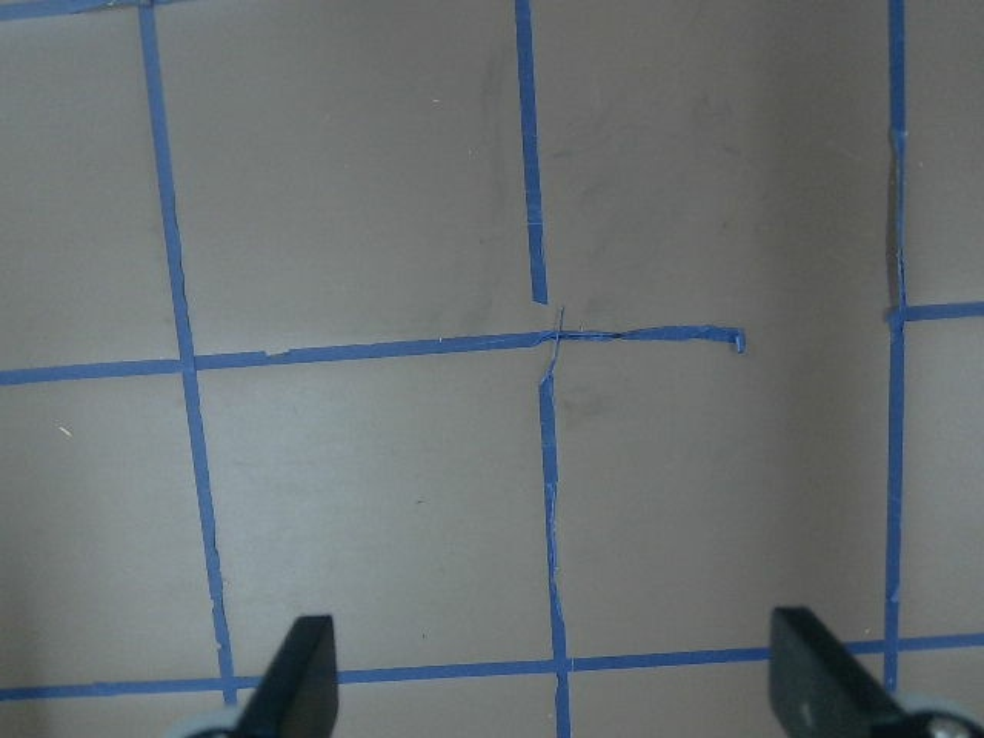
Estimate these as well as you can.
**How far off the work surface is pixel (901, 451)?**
0.0 cm

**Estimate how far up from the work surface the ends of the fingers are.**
33.3 cm

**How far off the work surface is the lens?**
48.4 cm

